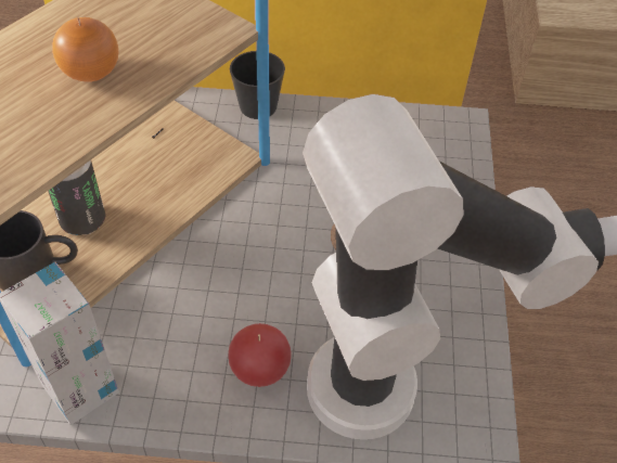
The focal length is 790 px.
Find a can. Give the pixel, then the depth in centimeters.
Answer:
(78, 202), 105.7 centimeters

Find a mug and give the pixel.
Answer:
(17, 243)

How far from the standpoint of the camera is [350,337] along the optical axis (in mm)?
794

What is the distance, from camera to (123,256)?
109.3 cm

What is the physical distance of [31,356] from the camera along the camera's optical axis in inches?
34.32

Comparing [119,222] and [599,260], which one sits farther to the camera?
[119,222]

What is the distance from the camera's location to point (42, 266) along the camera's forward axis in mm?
1030

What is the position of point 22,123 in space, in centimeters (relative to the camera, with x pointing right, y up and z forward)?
(-33.2, 12.6, 91.3)

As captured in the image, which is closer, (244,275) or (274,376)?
(274,376)

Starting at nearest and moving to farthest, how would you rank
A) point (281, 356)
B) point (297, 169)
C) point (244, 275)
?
point (281, 356) < point (244, 275) < point (297, 169)

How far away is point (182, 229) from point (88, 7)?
328mm

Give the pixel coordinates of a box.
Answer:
(61, 341)

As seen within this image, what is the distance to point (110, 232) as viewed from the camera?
44.04 inches

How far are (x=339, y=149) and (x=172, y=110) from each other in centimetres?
68.8

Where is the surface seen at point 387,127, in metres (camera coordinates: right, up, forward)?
(0.065, 0.086, 0.651)

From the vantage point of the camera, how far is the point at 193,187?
1178 millimetres

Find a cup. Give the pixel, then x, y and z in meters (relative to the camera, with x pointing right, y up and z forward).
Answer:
(248,75), at (-0.098, 0.256, 1.298)

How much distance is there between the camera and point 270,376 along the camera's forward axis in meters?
0.95

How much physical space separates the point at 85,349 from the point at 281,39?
0.90 metres

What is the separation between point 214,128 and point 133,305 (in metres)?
0.34

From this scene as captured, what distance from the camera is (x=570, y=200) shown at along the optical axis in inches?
87.32
